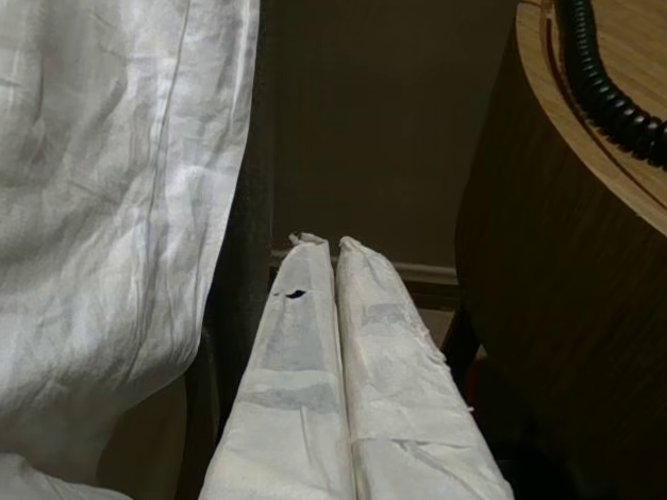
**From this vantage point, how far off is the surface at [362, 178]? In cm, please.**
85.3 centimetres

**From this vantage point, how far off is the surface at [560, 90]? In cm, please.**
33.5 centimetres

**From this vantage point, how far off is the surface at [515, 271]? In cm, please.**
37.8 centimetres

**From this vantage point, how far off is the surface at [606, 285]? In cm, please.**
31.2 centimetres

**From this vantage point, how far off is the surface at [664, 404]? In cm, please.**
31.4 centimetres

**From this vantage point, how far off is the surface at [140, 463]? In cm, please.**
38.2 centimetres

